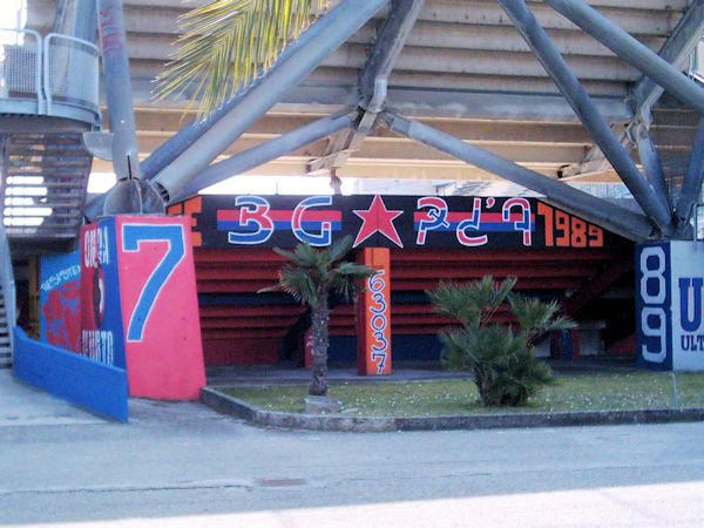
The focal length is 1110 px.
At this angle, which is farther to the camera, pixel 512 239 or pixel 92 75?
pixel 512 239

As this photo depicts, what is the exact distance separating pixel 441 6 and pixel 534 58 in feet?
10.1

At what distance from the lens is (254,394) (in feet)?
59.2

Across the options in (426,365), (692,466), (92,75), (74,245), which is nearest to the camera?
(692,466)

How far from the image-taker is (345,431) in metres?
14.2

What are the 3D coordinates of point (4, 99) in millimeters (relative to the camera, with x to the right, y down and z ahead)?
(-5348, -2534, 17094)

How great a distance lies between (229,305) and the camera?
27.2m

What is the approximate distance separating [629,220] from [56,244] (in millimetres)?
12500

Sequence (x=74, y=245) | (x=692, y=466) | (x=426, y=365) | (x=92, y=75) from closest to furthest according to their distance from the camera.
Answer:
(x=692, y=466)
(x=92, y=75)
(x=74, y=245)
(x=426, y=365)

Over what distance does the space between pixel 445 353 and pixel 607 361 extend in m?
13.5

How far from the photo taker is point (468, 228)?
979 inches

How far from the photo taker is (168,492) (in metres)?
9.95

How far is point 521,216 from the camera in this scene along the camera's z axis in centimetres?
2517

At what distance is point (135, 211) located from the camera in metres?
18.8

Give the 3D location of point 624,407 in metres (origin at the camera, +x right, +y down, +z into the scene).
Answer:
(3.80, 2.00, 15.50)

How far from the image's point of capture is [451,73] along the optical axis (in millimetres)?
24625

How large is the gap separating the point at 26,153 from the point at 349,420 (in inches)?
369

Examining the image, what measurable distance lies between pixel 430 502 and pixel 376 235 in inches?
587

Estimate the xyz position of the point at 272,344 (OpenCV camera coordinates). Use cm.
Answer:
(-206, 209, 2889)

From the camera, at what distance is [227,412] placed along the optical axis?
16.3 meters

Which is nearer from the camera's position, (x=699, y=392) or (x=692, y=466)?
(x=692, y=466)

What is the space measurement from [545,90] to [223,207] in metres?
8.14

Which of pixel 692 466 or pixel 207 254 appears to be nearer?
pixel 692 466
